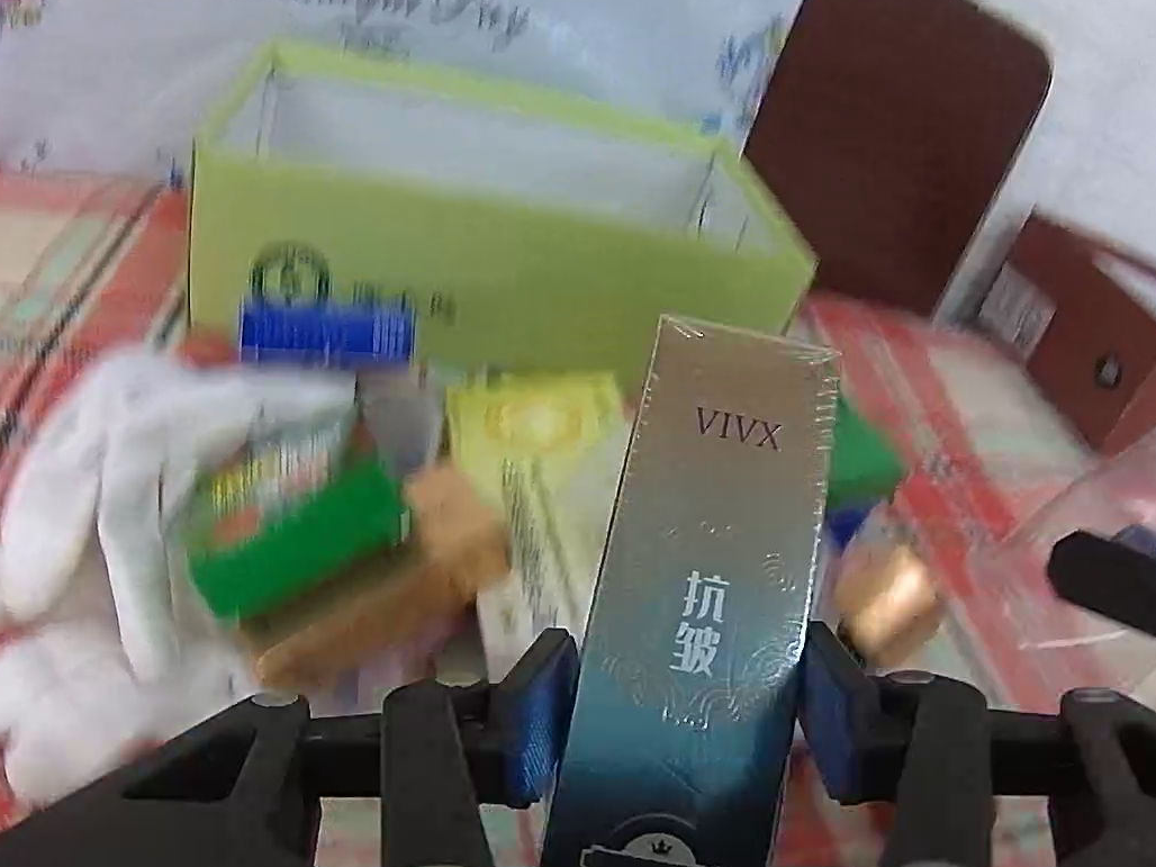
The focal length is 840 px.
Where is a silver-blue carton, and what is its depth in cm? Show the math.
Location: (698, 614)
Endpoints: (596, 590), (804, 632)
Size in the image = sqrt((804 - 596)^2 + (632 - 590)^2) = 212 px
Physical size: about 3.4 cm
Distance from the camera = focal length * physical size / size in the image = 840 * 3.4 / 212 = 13.5 cm
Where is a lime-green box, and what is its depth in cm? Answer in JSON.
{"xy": [536, 224], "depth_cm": 33.3}
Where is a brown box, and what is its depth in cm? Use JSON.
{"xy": [1118, 341], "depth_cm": 53.6}
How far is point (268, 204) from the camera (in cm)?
29.7
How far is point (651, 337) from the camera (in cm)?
38.7
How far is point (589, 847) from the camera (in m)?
0.114
